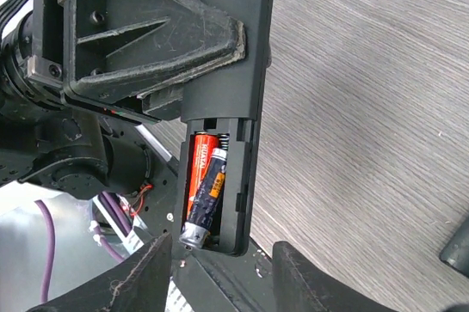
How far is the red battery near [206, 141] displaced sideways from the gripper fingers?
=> Left: 6 millimetres.
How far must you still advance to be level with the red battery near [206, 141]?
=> Approximately 39 millimetres.
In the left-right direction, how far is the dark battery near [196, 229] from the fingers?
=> Left: 10 millimetres.
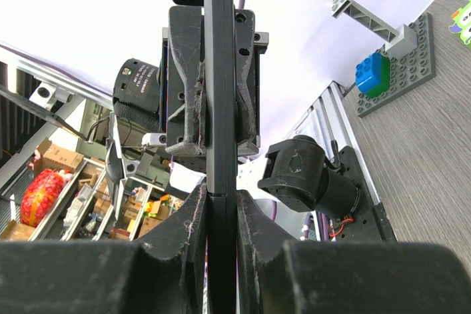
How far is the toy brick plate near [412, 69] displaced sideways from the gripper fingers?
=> Right: 267 millimetres.
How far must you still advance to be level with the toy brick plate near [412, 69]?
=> Approximately 282 millimetres.
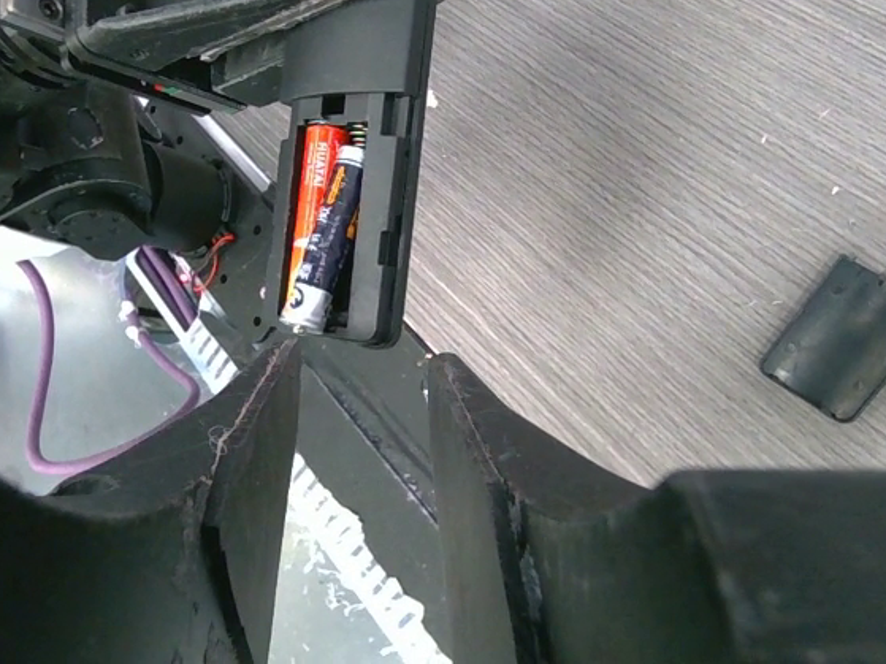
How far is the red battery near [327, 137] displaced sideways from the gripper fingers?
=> Left: 8 millimetres.
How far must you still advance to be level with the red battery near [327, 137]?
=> Approximately 45 millimetres.
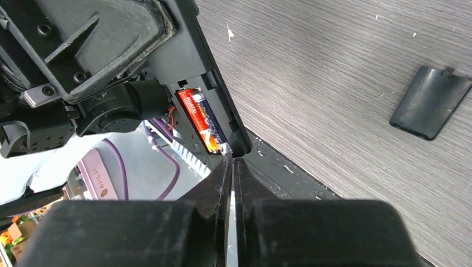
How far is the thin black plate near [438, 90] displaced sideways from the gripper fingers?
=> Right: 171 millimetres.
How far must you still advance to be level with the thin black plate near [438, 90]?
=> Approximately 73 millimetres.
